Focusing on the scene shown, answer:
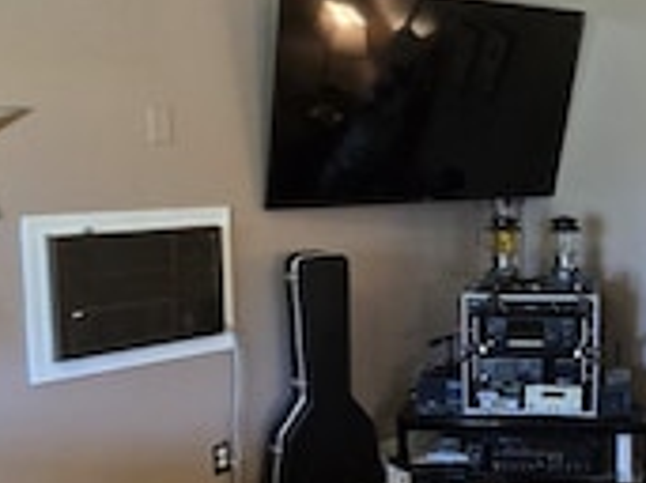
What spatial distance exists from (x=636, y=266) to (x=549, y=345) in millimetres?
606

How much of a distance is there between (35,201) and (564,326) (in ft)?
6.03

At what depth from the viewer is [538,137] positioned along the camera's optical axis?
4082 mm

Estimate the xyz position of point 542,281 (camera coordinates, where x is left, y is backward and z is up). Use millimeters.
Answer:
(-882, -3907, -158)

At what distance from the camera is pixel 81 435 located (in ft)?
10.7

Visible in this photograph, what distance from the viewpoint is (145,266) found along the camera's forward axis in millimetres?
3331

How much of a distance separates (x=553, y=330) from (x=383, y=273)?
757mm

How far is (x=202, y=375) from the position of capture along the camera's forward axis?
3515mm

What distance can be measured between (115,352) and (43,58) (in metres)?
0.90

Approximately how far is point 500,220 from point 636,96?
751 millimetres

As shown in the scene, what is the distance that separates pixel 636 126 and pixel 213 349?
187 centimetres

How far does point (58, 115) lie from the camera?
124 inches

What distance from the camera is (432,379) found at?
3910 millimetres

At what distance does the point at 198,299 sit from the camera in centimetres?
346

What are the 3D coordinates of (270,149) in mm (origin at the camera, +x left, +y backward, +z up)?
(148, -3580, 312)

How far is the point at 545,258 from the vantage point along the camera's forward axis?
14.0 feet

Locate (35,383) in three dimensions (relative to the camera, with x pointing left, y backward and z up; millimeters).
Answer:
(798, -3160, -420)

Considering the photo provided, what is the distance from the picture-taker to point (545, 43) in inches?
155
